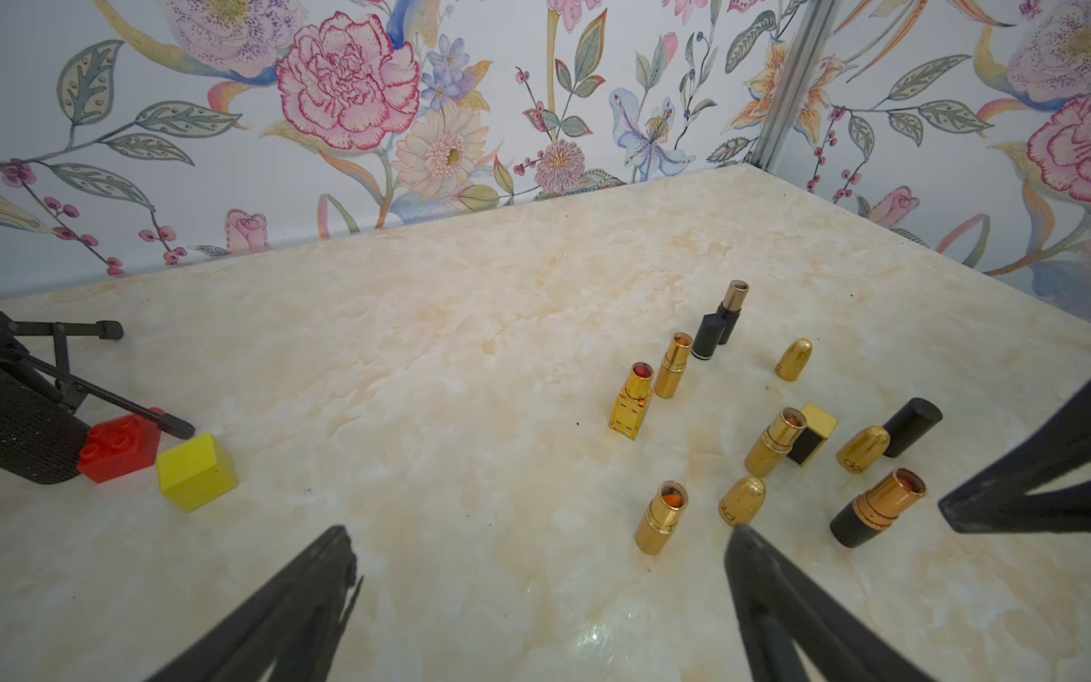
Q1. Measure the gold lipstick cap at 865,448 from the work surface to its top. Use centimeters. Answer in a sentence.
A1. I'd say 3.7 cm.

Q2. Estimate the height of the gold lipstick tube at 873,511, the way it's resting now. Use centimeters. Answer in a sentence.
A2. I'd say 6.5 cm.

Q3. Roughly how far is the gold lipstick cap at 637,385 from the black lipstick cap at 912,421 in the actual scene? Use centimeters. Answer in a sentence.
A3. It's about 21.0 cm.

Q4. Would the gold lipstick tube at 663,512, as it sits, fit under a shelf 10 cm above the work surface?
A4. Yes

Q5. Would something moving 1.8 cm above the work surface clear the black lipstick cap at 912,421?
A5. No

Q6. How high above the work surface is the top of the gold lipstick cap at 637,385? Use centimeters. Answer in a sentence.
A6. It reaches 6.0 cm.

